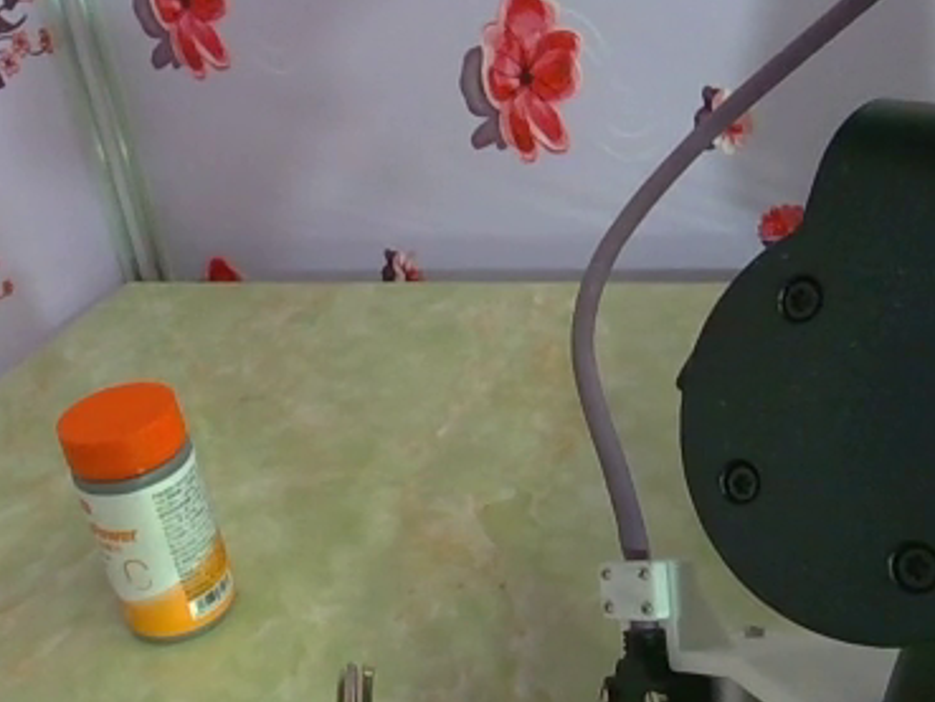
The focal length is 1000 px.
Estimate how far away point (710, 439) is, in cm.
14.7
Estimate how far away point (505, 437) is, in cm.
55.4
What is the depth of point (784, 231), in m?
0.690
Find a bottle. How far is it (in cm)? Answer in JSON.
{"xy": [125, 439], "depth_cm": 40.0}
